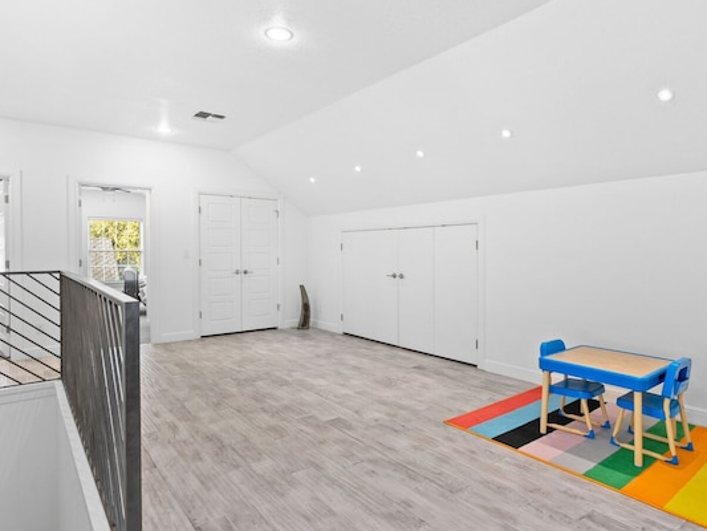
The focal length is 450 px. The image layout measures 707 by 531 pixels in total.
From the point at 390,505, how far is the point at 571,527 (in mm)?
861

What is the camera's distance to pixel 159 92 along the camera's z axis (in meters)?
4.25

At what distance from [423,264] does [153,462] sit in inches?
145

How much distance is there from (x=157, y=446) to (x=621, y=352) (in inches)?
137

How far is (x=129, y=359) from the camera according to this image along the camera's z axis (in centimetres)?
149

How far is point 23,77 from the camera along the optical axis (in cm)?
391

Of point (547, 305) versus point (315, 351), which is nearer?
point (547, 305)

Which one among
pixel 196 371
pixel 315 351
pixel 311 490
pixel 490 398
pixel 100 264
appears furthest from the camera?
pixel 100 264

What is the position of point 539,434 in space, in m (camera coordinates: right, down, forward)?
(1.31, 1.19, 3.16)

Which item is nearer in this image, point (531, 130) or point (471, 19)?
point (471, 19)

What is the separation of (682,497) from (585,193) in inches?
98.0

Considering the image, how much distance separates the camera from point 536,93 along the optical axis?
3.34m

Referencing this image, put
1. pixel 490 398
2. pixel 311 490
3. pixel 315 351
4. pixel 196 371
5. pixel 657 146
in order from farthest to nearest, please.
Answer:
pixel 315 351
pixel 196 371
pixel 490 398
pixel 657 146
pixel 311 490

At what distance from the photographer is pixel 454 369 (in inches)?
193

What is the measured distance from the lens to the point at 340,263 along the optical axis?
22.9 feet

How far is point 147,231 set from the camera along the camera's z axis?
19.9 feet

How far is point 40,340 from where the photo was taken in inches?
207

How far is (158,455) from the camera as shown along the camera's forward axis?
2.91 metres

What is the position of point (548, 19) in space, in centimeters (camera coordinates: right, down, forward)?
(123, -155, 278)

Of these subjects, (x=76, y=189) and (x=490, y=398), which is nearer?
(x=490, y=398)

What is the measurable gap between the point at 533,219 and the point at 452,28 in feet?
6.88

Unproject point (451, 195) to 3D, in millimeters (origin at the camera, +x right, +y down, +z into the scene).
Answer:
(1135, -804, 5136)

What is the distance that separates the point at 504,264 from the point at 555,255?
552mm
